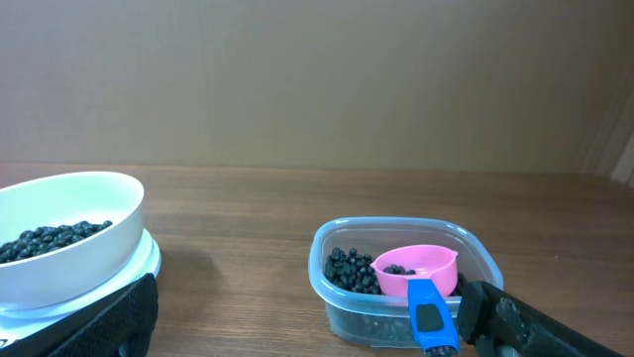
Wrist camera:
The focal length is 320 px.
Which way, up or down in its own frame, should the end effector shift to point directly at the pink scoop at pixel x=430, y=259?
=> Down
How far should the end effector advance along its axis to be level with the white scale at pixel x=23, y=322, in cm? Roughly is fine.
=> Around 12 centimeters
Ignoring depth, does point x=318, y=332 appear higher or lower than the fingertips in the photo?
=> Lower
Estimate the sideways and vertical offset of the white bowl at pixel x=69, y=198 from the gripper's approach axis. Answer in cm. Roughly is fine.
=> Left by 28 centimeters and down by 10 centimeters
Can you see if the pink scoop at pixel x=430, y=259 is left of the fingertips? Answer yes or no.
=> No
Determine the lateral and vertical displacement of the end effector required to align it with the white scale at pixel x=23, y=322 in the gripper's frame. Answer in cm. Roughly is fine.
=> Left by 25 centimeters and down by 15 centimeters
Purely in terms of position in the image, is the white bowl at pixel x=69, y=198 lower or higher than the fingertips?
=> Higher
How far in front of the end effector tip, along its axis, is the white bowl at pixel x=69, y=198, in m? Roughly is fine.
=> Around 0.25 meters
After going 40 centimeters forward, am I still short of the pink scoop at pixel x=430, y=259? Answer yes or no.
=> No
